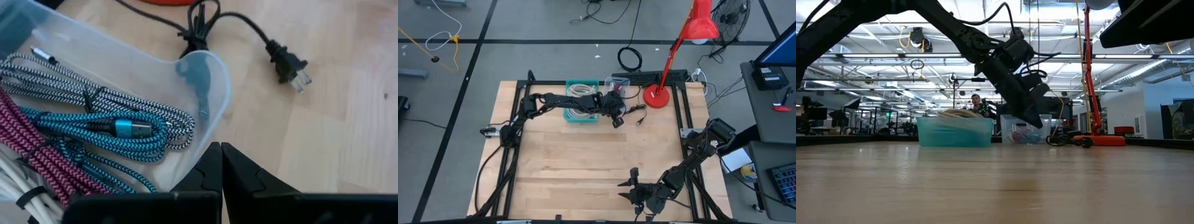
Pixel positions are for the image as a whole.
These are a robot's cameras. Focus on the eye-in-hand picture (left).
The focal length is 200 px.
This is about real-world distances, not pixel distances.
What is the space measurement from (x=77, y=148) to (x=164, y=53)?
0.108 m

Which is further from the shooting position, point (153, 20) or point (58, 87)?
point (153, 20)

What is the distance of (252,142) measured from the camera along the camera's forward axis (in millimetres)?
160

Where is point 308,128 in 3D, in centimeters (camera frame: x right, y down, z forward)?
(8.9, 1.1, 16.5)

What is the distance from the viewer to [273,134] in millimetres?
163

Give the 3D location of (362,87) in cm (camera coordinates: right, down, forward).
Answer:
(14.8, -2.5, 18.1)

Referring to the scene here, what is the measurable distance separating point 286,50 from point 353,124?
0.085 meters

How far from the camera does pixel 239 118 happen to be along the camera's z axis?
0.168 meters

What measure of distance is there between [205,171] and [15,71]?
6.96 inches

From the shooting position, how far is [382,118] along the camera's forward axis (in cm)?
17.0

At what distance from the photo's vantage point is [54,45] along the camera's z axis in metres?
0.183

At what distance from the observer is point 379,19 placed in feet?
0.702

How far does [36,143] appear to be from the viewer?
0.119 metres

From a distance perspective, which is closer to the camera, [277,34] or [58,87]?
[58,87]

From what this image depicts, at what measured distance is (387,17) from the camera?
21.5cm

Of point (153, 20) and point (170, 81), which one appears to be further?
point (153, 20)

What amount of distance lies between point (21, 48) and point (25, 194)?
0.464 ft
